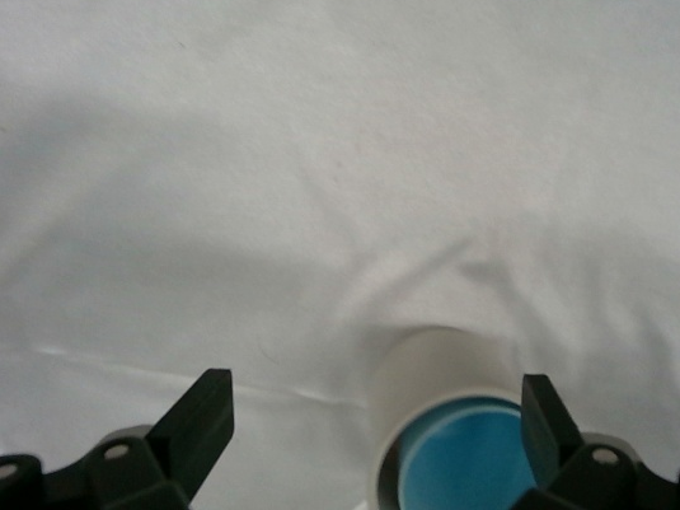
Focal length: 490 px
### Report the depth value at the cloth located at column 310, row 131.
About 27.5cm from the camera.

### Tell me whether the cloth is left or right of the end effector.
Left, judging by the image.

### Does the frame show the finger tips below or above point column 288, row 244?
The finger tips appear below point column 288, row 244 in the frame.

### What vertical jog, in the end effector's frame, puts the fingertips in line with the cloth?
Approximately 9.6cm up.

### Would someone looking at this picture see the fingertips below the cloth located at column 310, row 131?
Yes.

